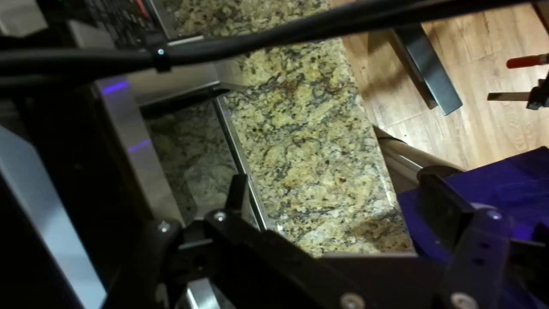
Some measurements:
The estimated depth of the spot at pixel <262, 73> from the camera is 39 centimetres.
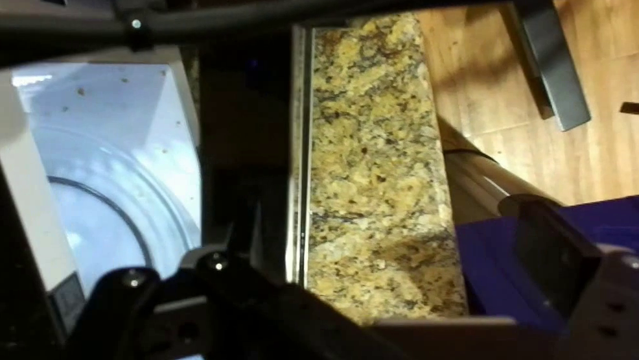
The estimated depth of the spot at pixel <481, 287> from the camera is 53 centimetres.
